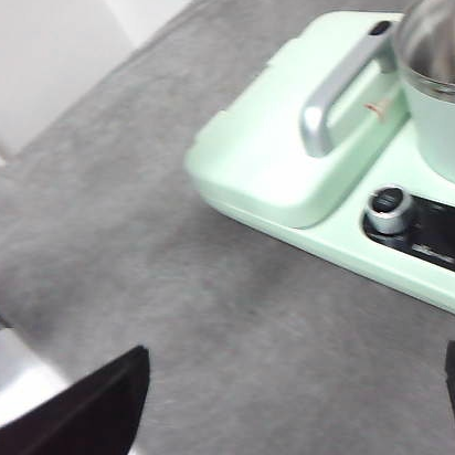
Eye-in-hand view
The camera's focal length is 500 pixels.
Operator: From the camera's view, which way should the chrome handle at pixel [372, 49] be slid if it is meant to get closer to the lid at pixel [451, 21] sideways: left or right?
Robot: right
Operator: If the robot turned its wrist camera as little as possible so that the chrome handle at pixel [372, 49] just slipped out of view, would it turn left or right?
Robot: left
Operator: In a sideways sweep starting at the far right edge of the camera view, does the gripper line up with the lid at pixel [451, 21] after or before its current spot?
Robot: before
